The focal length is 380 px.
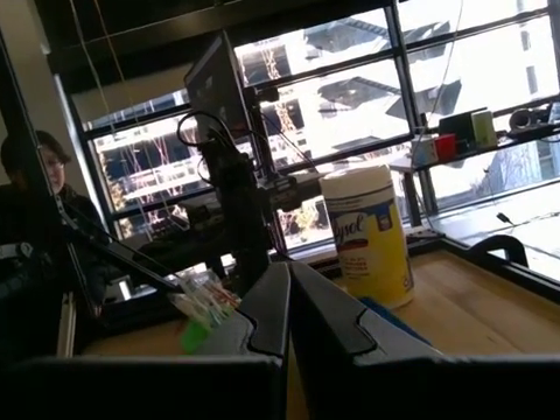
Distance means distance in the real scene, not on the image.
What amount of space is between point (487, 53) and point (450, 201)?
4.595 feet

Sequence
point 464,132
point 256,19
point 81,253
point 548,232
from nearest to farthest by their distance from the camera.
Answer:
point 81,253, point 464,132, point 548,232, point 256,19

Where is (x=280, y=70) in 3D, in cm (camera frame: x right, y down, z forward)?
(-0.1, -129.6, 352.5)

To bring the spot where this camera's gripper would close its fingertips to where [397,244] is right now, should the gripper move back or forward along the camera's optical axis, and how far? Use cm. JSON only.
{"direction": "forward", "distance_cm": 45.8}

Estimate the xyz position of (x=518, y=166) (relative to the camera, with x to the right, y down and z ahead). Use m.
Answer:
(2.165, -0.398, 3.570)

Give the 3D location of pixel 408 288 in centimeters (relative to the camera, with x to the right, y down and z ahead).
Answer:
(19.5, 12.0, 58.8)

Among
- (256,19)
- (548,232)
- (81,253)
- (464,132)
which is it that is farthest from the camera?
(256,19)

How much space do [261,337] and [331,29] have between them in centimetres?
386.3

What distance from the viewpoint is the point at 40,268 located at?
88.1 centimetres

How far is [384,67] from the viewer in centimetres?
358.4

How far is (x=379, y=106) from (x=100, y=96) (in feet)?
8.380

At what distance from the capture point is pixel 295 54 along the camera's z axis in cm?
351.6

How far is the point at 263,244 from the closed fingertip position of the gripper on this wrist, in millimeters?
610

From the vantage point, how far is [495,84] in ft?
11.851

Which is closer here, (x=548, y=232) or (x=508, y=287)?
(x=508, y=287)

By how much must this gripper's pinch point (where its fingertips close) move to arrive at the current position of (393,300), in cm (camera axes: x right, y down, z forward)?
(16.4, 11.6, 46.2)

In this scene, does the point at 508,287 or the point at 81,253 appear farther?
the point at 81,253

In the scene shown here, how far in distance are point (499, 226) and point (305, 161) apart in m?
1.701

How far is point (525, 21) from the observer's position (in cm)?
356.5

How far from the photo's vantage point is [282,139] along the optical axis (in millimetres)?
3608

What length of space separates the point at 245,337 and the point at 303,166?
3624 millimetres

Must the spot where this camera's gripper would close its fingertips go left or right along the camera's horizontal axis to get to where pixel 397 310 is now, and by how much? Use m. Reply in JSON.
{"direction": "right", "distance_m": 0.168}

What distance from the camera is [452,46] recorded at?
3.562 metres

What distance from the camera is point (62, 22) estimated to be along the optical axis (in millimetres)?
3041

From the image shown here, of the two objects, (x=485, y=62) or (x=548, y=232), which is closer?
(x=548, y=232)

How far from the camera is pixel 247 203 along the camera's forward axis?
575 mm

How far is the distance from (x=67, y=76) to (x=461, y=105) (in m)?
3.582
